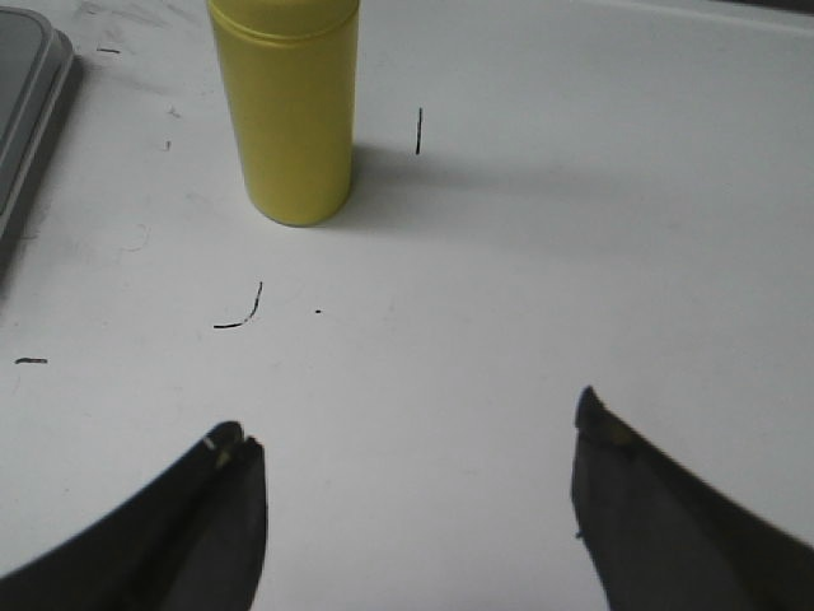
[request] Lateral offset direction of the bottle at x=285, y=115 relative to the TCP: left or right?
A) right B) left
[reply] B
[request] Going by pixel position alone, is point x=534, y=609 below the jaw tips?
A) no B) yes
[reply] B
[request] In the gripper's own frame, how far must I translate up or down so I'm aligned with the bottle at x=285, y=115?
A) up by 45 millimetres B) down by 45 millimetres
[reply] A
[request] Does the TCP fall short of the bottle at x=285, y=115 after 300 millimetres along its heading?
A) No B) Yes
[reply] A
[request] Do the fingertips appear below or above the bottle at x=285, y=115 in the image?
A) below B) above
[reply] A
